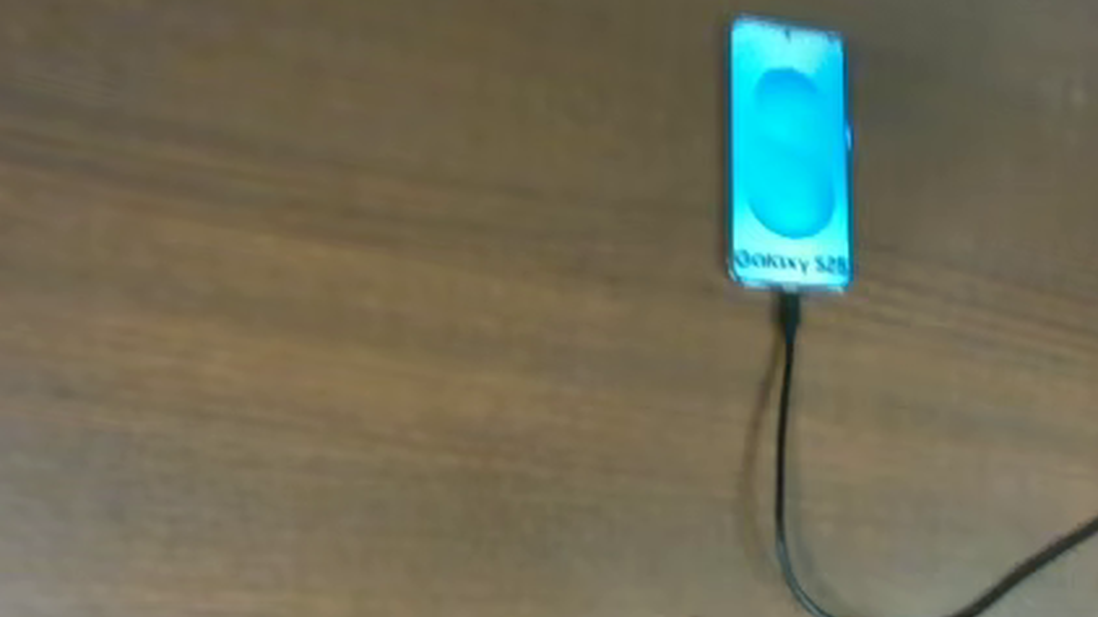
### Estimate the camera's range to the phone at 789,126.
454 mm

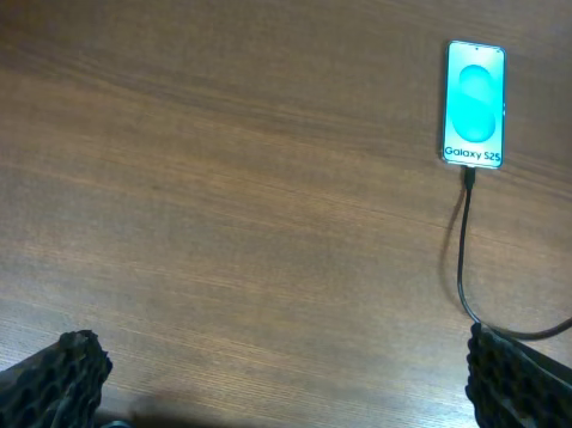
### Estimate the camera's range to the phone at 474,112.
439 mm

